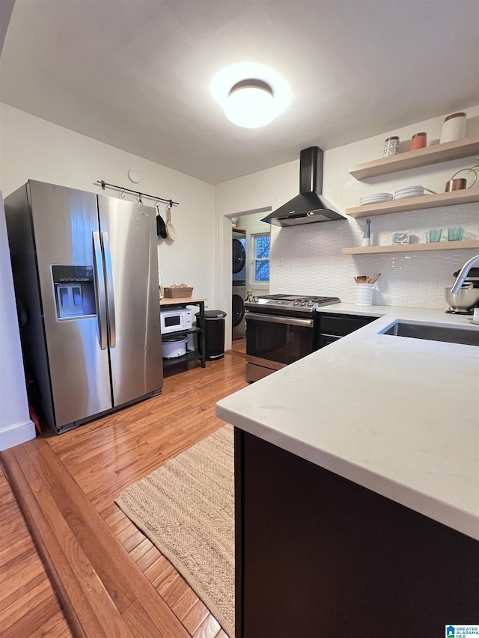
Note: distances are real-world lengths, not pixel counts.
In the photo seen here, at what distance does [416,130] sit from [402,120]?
0.55 ft

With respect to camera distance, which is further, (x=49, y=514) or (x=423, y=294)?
(x=423, y=294)

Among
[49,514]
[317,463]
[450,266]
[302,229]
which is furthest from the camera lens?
[302,229]

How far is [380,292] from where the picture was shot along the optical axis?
260 cm

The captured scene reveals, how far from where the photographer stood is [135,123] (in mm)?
2285

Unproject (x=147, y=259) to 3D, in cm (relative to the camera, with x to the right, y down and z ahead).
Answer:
(-82, -54, 232)

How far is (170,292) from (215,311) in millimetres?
813

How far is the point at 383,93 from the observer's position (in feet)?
6.15

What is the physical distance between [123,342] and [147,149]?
208 centimetres

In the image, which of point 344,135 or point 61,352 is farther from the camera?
point 344,135

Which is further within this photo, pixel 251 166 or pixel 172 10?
pixel 251 166

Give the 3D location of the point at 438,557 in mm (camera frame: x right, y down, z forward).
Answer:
(289, 347, 377)

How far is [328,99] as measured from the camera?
1932 mm

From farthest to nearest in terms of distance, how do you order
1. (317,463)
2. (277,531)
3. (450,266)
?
1. (450,266)
2. (277,531)
3. (317,463)

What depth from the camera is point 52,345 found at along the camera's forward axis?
185cm

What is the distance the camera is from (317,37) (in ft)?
4.71

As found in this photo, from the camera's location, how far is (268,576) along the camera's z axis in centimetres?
60

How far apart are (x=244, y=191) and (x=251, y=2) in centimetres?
229

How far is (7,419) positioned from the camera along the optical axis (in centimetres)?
181

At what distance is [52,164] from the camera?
236 cm

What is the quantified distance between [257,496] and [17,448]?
204cm

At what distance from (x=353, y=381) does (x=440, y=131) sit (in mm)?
2612

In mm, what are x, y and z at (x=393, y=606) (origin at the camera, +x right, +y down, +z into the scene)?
(255, 477, 429)
